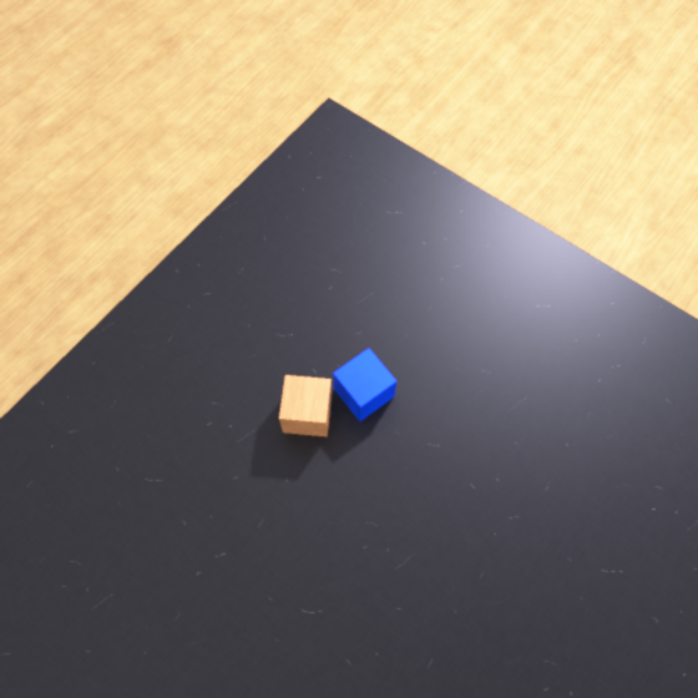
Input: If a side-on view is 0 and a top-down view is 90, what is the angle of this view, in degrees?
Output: 66
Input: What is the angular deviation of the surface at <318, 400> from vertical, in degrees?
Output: 90
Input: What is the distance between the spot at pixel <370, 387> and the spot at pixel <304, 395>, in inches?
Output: 3
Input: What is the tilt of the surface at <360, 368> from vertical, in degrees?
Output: 90
